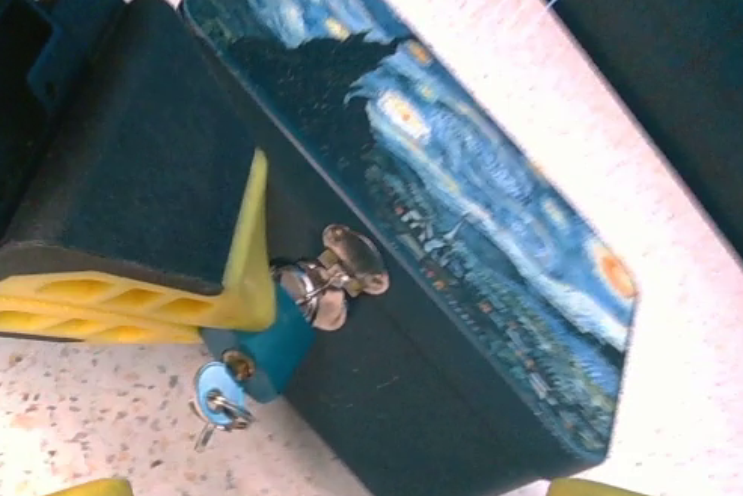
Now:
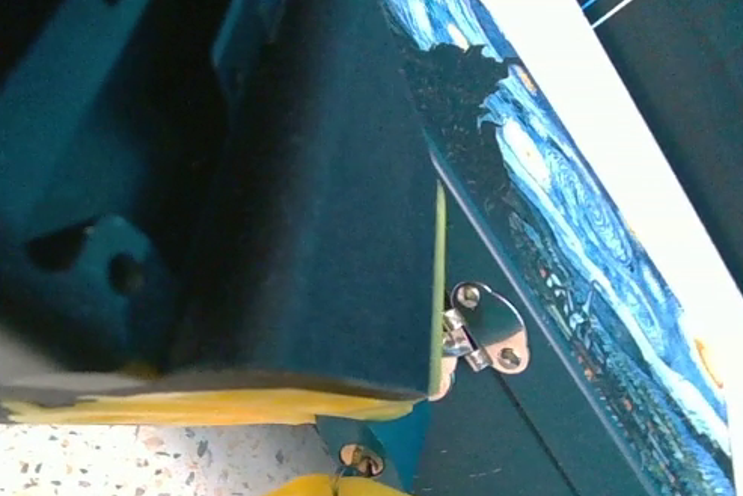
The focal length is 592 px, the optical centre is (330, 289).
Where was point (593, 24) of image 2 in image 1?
[549, 2]
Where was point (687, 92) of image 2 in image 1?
[644, 52]
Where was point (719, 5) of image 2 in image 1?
out of view
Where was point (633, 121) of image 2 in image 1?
[594, 85]
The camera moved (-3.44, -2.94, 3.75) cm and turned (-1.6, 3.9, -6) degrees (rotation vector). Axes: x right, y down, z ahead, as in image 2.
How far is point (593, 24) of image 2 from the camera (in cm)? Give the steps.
Same point in image 1: (549, 2)
Lens distortion: small
Corrected for the turn = (549, 2) rotated by (1.6, -3.9, 6) degrees = (536, 11)
Disparity in x = 536 - 593 = -57 px
Pixels from centre = 536 - 330 = 206 px
Depth = (focal length * move right - pixels from centre * move ahead) / disparity = (592 * (-3.44) - 206 * 3.75) / (-57) = (-2036.48 - 772.5) / (-57) = -2808.98 / (-57) = 49.3 cm
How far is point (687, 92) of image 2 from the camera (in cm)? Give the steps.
Same point in image 1: (644, 52)
Lens distortion: small
Corrected for the turn = (644, 52) rotated by (1.6, -3.9, 6) degrees = (620, 73)
Disparity in x = 620 - 687 = -67 px
Pixels from centre = 620 - 330 = 290 px
Depth = (focal length * move right - pixels from centre * move ahead) / disparity = (592 * (-3.44) - 290 * 3.75) / (-67) = (-2036.48 - 1087.5) / (-67) = -3123.98 / (-67) = 46.6 cm
